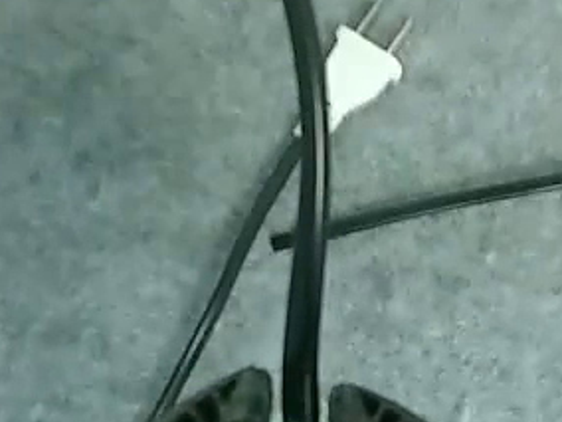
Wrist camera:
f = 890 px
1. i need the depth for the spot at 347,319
That's 11.2 in.
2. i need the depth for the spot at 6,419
That's 11.8 in.
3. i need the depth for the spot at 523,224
That's 11.0 in.
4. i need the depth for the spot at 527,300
That's 10.8 in.
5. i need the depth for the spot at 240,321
That's 11.5 in.
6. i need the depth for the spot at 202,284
That's 11.6 in.
